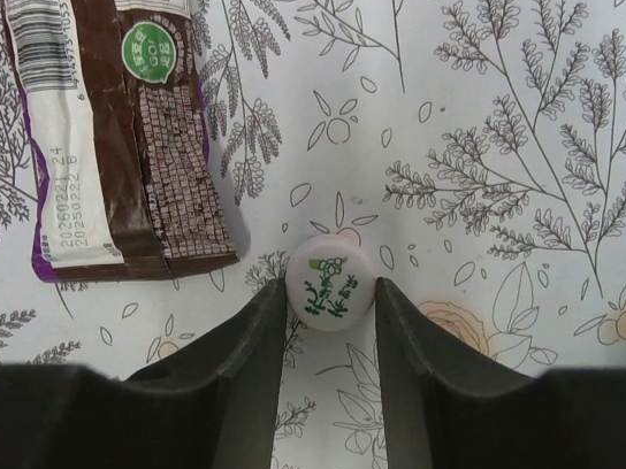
The estimated depth of the point at [124, 140] from the camera is 13.0 cm.
The point at [482, 322] is at a depth of 15.6 cm.
A straight line from the brown snack wrapper at [117, 123] to the point at [256, 353] would be 8.0 cm long.
In this photo, of the brown snack wrapper at [117, 123] and the point at [256, 353], the more distant one is the brown snack wrapper at [117, 123].
The distance separating the whitish-green cap at [331, 282] and the point at [482, 322] is roughly 5.8 cm.
